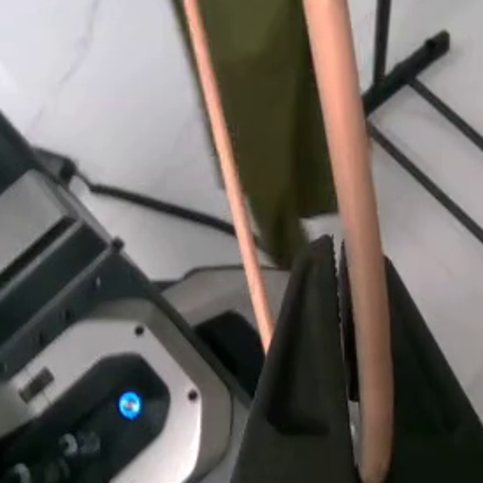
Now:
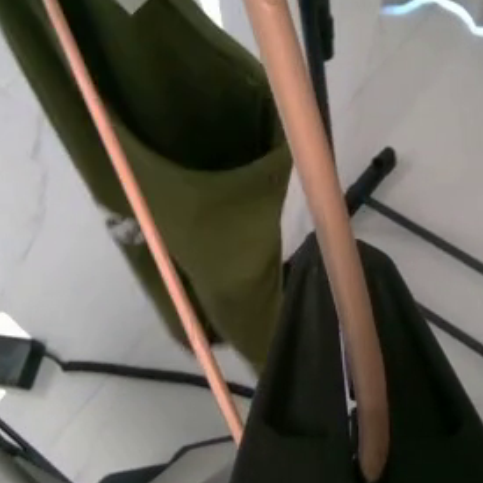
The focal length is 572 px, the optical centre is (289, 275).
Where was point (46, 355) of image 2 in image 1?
[76, 174]
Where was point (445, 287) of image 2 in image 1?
[469, 179]
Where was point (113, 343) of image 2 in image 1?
[141, 176]
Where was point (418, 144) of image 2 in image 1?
[476, 34]
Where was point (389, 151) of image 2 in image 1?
[444, 35]
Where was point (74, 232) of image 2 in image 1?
[118, 63]
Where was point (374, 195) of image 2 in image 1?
[420, 78]
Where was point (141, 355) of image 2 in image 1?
[167, 191]
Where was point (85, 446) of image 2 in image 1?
hidden
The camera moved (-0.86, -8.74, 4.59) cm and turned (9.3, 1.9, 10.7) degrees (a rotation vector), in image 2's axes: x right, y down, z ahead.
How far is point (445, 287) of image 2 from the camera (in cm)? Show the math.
Same point in image 1: (469, 179)
Lens distortion: small
With the camera's turn undone = (469, 179) rotated by (-9.3, -1.9, -10.7) degrees = (434, 244)
Shift in y = 244 - 287 = -43 px
Pixels from centre = 244 - 275 = -31 px
Depth = (focal length × move down - pixels from centre × move ahead) / shift = (572 × (-8.74) - (-31) × 4.59) / (-43) = (-4999.28 - (-142.29)) / (-43) = -4856.99 / (-43) = 113.0 cm
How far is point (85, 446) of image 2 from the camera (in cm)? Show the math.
Same point in image 1: hidden, so can't triangulate
Depth ≈ 110.6 cm
